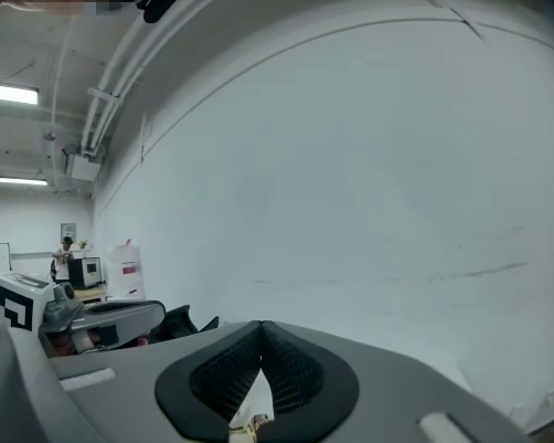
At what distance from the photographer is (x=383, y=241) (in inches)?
17.97

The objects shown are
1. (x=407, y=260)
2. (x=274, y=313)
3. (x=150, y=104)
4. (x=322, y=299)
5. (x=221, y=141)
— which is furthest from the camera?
(x=150, y=104)

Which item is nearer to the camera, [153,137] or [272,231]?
[272,231]

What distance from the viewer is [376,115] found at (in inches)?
19.36

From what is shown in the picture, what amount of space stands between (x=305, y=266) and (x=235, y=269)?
1.028ft

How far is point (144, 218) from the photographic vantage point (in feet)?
3.89

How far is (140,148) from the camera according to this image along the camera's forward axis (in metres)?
1.35

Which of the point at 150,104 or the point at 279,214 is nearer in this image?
the point at 279,214

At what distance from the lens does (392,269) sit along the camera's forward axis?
0.43 metres

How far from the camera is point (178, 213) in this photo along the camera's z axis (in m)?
0.92

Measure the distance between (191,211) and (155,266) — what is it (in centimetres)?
62.7

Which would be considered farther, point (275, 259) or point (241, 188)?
point (241, 188)

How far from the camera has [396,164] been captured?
0.46 metres

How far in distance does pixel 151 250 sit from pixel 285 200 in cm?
115.4

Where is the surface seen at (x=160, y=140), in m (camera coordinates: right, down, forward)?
(-0.962, -0.712, 1.159)

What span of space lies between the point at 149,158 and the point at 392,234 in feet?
5.89

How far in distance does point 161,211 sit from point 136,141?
4.124ft

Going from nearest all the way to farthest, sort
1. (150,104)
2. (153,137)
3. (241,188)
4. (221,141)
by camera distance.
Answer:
(241,188) → (221,141) → (153,137) → (150,104)

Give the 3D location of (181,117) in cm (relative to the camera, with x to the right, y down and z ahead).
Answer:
(-68.5, -79.3, 103.0)

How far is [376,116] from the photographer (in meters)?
0.49

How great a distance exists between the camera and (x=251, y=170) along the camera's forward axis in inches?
27.51

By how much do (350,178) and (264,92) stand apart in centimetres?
59.8

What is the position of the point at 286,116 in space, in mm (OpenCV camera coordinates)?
(45, -439, 647)
